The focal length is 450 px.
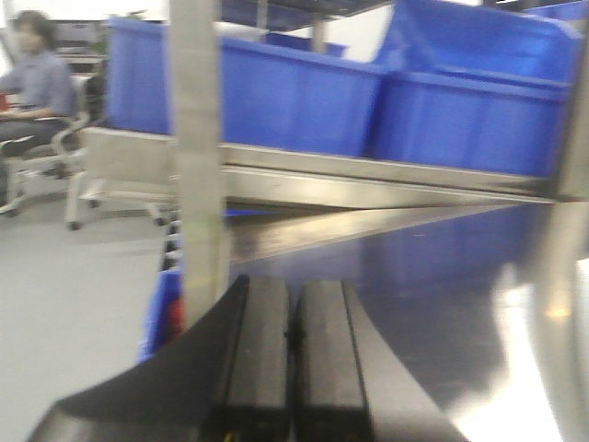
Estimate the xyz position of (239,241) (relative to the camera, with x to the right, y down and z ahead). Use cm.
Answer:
(-5.6, 5.2, 58.1)

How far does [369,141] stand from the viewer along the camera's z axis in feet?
2.88

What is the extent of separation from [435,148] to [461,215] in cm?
14.2

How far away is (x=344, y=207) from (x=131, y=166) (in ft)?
1.06

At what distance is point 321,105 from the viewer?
0.79 metres

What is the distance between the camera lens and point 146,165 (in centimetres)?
66.0

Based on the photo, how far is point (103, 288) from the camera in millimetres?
1884

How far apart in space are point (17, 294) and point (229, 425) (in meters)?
2.10

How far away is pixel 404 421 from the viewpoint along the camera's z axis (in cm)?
6.5

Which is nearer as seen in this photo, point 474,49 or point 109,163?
point 109,163

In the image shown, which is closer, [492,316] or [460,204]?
[492,316]

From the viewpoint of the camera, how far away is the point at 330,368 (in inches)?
3.15

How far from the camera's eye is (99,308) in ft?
5.71

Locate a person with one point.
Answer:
(37,78)

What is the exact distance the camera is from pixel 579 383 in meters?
0.31

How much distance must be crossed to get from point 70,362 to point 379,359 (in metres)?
1.61

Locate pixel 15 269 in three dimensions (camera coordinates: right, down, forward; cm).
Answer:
(-120.2, 30.6, 205.5)

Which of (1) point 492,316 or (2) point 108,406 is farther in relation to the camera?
(1) point 492,316
